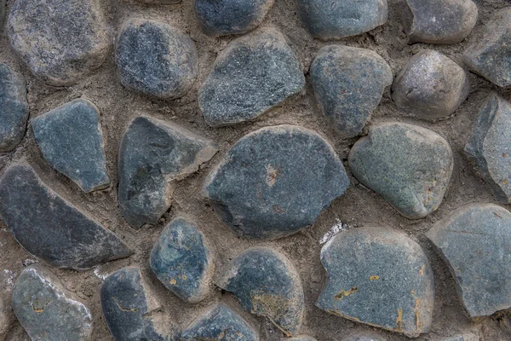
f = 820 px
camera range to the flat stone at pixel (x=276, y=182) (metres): 1.2
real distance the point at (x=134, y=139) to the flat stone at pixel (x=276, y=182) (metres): 0.2
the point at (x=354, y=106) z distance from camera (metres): 1.2
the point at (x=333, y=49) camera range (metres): 1.2
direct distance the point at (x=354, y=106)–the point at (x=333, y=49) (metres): 0.1
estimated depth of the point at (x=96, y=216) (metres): 1.3
